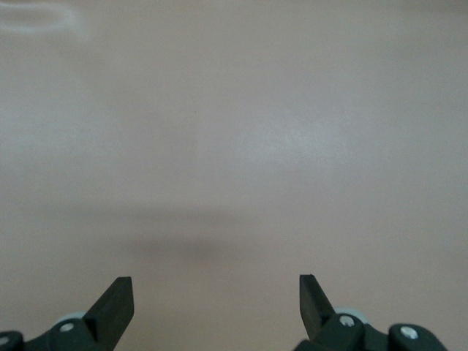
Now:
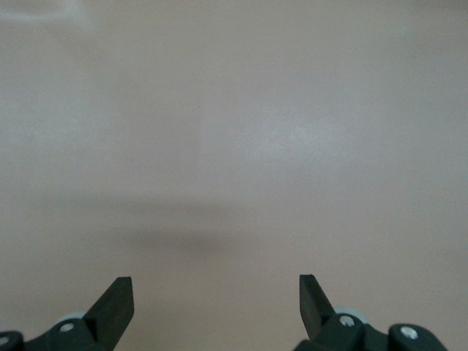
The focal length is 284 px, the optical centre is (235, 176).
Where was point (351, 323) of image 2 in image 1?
on the gripper
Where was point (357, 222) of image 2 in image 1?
[354, 222]
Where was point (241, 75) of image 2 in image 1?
[236, 80]
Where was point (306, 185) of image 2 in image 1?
[302, 186]
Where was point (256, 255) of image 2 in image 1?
[254, 257]
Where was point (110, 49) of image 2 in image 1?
[107, 58]
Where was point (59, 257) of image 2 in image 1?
[60, 263]
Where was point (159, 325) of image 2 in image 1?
[160, 329]
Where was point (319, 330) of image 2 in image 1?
on the gripper
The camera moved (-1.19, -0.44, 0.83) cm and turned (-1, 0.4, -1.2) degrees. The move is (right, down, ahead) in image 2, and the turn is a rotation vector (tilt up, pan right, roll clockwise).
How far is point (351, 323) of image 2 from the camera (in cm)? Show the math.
Match in image 1: it moves with the camera, so can't triangulate
Depth ≈ 10.2 cm
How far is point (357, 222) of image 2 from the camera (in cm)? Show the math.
Match in image 1: (354, 222)
Lens distortion: small
With the camera's turn undone = (354, 222) rotated by (1, -0.4, 1.2) degrees = (350, 219)
Parallax in x = 350 - 357 = -7 px, too small to triangulate
Depth ≈ 61.8 cm
